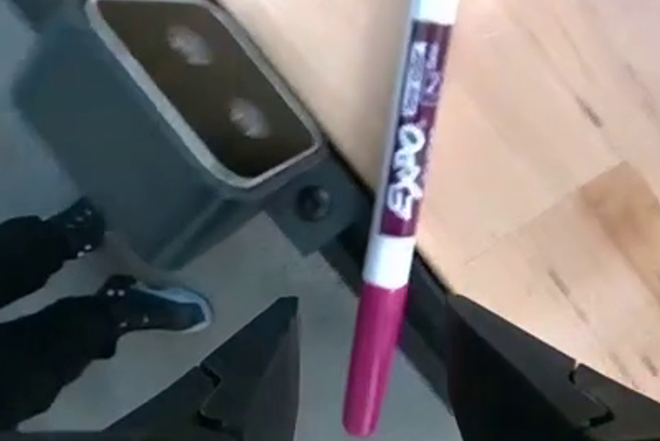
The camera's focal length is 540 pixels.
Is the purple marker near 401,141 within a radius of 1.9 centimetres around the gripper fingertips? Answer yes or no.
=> no
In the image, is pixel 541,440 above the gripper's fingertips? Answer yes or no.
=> no
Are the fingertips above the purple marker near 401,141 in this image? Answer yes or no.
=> no
